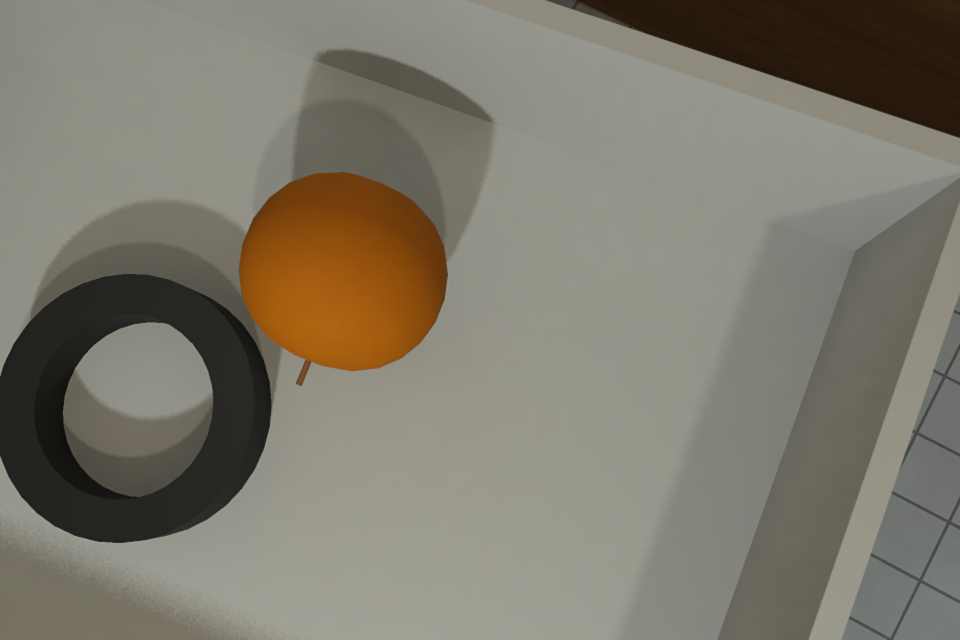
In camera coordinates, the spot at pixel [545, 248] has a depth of 42.3 cm.
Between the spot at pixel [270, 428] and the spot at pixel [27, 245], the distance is 14.1 cm.
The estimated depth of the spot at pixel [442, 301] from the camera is 38.3 cm.
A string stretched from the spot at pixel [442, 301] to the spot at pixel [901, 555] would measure 21.2 cm.
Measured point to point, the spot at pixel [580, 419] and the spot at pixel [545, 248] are 7.5 cm apart.
